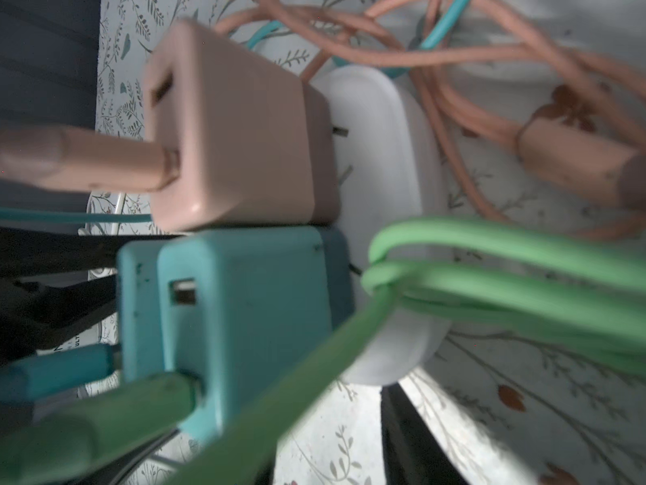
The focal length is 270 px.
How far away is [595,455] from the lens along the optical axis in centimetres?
7.4

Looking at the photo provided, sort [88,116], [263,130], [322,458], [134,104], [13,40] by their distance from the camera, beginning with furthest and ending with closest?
[88,116], [13,40], [134,104], [322,458], [263,130]

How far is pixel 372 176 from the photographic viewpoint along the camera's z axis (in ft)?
0.26

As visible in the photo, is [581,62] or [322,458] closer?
[581,62]

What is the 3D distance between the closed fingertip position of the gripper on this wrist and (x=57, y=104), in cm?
51.8

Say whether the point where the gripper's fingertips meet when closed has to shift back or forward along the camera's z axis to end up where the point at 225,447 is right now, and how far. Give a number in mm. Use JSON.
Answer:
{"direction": "back", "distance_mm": 61}

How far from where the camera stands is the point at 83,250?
0.09 meters

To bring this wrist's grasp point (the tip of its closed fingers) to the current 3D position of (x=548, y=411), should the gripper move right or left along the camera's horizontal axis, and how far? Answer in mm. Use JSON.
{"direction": "right", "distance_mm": 65}

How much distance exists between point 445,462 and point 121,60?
422mm

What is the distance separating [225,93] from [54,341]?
0.12 meters

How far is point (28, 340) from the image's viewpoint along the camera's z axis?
106mm

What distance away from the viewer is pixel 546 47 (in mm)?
68

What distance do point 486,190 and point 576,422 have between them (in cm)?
6.7

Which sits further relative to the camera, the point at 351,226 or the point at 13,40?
the point at 13,40

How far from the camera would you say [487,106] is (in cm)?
8.3

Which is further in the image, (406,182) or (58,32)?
(58,32)

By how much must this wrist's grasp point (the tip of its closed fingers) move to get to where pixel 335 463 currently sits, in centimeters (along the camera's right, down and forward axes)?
(0.4, 5.1, 3.8)

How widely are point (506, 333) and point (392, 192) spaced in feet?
0.19

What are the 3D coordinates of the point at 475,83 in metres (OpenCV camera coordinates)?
(0.049, -0.048, 0.085)

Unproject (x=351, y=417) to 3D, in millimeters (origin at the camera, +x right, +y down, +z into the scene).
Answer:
(13, 75, 126)

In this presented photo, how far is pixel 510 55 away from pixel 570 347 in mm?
77

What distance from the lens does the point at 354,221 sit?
0.08 meters

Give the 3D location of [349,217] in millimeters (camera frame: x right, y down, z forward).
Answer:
(8, -7, 83)

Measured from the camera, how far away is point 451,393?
97mm

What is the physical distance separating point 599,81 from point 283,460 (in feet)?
0.66

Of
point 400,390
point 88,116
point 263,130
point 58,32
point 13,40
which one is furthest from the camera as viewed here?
point 88,116

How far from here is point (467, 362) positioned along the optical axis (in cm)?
9.3
